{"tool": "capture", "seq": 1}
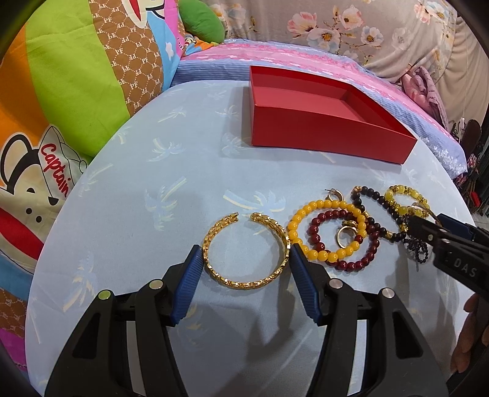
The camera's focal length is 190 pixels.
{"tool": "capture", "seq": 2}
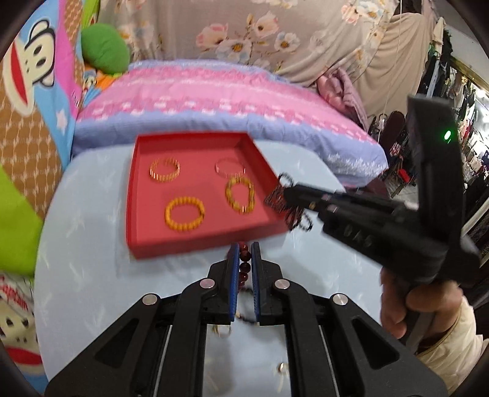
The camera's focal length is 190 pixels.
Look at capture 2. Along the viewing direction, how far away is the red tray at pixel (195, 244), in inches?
8.9 inches
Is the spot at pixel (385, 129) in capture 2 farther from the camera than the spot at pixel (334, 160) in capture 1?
yes
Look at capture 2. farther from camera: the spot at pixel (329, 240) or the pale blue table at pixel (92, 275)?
the spot at pixel (329, 240)
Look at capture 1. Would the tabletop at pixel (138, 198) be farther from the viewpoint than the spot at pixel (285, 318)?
yes
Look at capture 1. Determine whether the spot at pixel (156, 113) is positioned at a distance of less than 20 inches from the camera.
yes
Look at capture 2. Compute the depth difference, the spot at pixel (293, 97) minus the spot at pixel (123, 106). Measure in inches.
17.1 inches
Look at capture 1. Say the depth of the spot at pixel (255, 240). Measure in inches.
5.2 inches
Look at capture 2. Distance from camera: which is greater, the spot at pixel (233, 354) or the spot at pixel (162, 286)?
the spot at pixel (162, 286)
